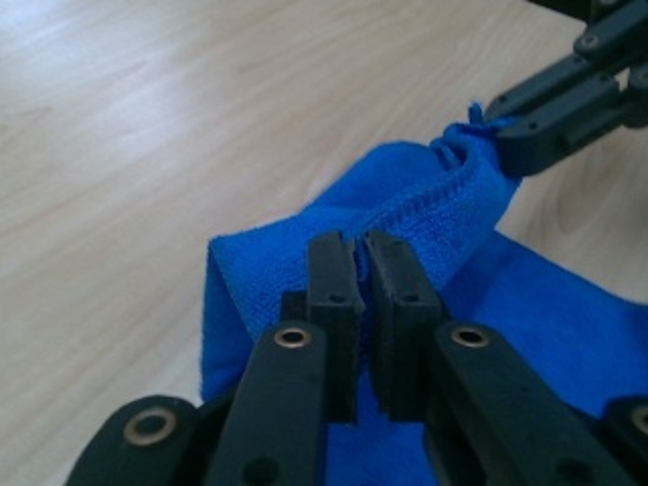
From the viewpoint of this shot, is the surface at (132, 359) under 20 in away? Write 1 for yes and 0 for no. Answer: 1
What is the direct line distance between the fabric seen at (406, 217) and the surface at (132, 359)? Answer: Looks like 4.7 in.
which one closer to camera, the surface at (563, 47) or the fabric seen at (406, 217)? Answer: Looks like the fabric seen at (406, 217).
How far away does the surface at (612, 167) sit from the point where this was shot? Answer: Close to 11.0 in.
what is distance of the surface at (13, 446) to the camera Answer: I'd estimate 5.7 in.
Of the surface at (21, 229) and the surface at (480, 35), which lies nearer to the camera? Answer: The nearer one is the surface at (21, 229).
